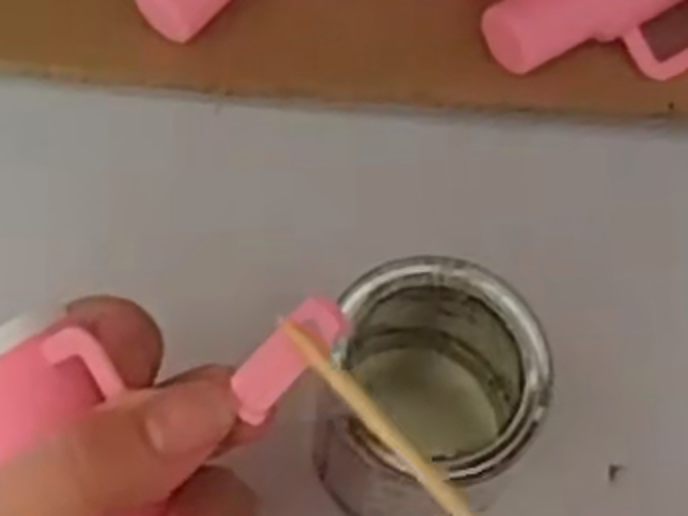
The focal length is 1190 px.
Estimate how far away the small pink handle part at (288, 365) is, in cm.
23.1
